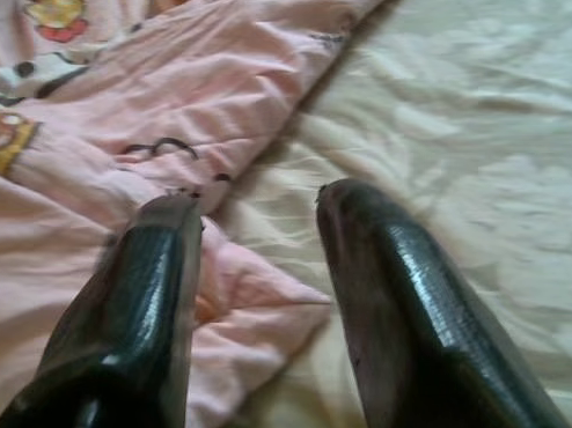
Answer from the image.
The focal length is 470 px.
- At what distance from the camera does the spot at (378,153) appear (m)? Digits only.
= 0.368
- At what distance from the camera does the spot at (303,134) appear (m)? Digits only.
= 0.385
- At what distance from the camera does the spot at (455,287) appear (m)? Digits only.
= 0.064
- At what distance from the camera does the spot at (29,73) appear (m)? Digits only.
= 0.421
- At what distance from the camera does the spot at (416,212) appear (m)? Digits only.
= 0.328
- At what distance from the camera does the spot at (352,31) appear (m)? Digits only.
= 0.473
